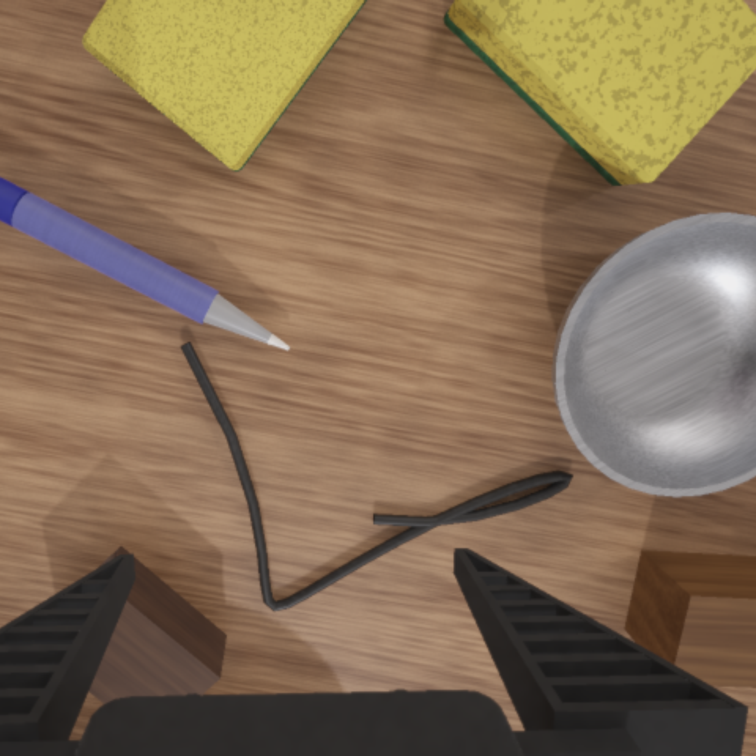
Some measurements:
Query: sideways offset pixel [591, 542] vs gripper
Result: right 0.131 m
Query: Before approaching the marker, how far must I move horizontally and vertically to be lined up?
Result: left 0.064 m; up 0.083 m
Query: The gripper should point straight at the block located at [722, 616]. How far must it move in each in-plane direction?
Result: right 0.167 m; down 0.054 m
